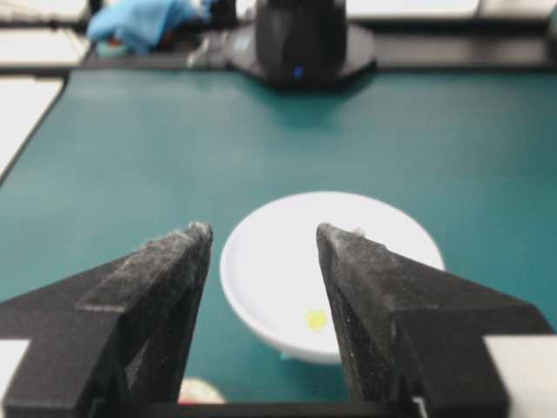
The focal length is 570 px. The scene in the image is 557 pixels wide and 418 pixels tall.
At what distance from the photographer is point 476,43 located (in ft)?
2.70

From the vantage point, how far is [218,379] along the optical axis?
1.287 ft

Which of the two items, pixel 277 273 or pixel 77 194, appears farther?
pixel 77 194

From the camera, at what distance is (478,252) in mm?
489

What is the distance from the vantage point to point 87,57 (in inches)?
31.52

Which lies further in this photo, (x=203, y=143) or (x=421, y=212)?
(x=203, y=143)

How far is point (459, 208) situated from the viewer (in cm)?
53.5

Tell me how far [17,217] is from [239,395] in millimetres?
289

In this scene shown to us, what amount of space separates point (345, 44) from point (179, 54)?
235 mm

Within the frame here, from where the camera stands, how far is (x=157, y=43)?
81.7 centimetres

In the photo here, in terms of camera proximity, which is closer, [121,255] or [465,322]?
[465,322]

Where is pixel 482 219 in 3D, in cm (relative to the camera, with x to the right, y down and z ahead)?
(19.2, 0.2, 52.2)

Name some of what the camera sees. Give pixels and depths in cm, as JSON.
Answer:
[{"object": "white bowl", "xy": [262, 262], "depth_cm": 43.6}]

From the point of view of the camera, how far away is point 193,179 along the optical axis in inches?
22.59

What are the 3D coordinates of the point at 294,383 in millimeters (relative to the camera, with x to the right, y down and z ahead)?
(13, 114, 389)

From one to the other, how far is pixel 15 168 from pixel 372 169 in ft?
1.22

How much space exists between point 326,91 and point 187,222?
0.29 metres

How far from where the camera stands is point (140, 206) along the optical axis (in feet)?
1.77
